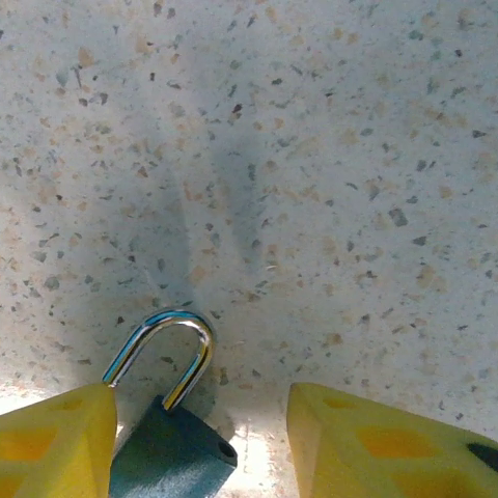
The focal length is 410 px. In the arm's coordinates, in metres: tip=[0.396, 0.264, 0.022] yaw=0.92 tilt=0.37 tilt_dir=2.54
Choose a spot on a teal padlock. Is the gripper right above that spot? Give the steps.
Teal padlock: pixel (168, 448)
Going straight down, the gripper lands at: (202, 389)
Error right in the picture ≈ -0.008 m
Error up in the picture ≈ -0.008 m
Picture right, in the arm's axes = (cos(yaw), sin(yaw)) = (cos(0.92), sin(0.92)) = (0.606, 0.796)
Picture up, in the arm's axes = (-sin(yaw), cos(yaw)) = (-0.796, 0.606)
Move = error right · picture right + error up · picture up = -0.008 · (0.606, 0.796) + (-0.008) · (-0.796, 0.606) = (0.002, -0.011) m
New position = tip + move = (0.396, 0.264) + (0.002, -0.011) = (0.398, 0.253) m
Distance to move = √(0.002² + (-0.011)²) = 0.011 m
Lined up (within 0.02 m)? 0.011 < 0.02, so yes
